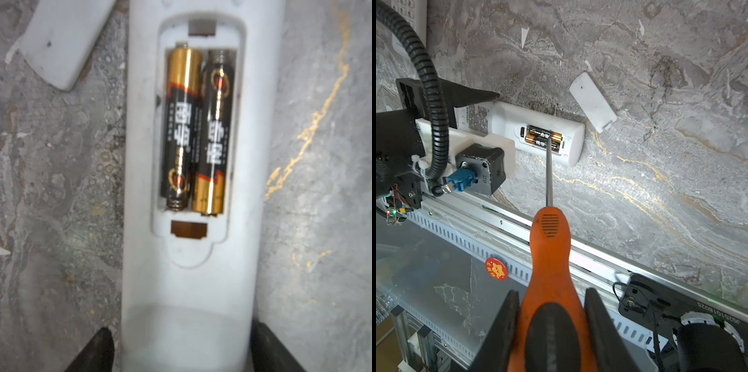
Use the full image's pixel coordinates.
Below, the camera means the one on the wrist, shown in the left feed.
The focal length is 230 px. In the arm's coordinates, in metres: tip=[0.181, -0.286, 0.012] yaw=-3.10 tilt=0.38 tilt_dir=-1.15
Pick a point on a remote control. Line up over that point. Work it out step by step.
Remote control: at (194, 280)
Going straight down, the gripper lands at: (179, 340)
Offset right in the image ≈ 0.006 m
Offset up in the image ≈ 0.032 m
Image right, in the arm's axes = (cos(yaw), sin(yaw)) = (cos(-3.10), sin(-3.10)) = (-0.999, -0.042)
Image up, in the arm's axes = (-sin(yaw), cos(yaw)) = (0.042, -0.999)
Move = offset right · image right + offset up · image up = 0.006 · (-0.999, -0.042) + 0.032 · (0.042, -0.999) = (-0.005, -0.032) m
New position = tip + move = (0.181, -0.286) + (-0.005, -0.032) = (0.176, -0.318) m
Distance to move = √((-0.005)² + (-0.032)²) = 0.032 m
Lined up before moving (within 0.02 m)? 0.032 ≥ 0.02, so no
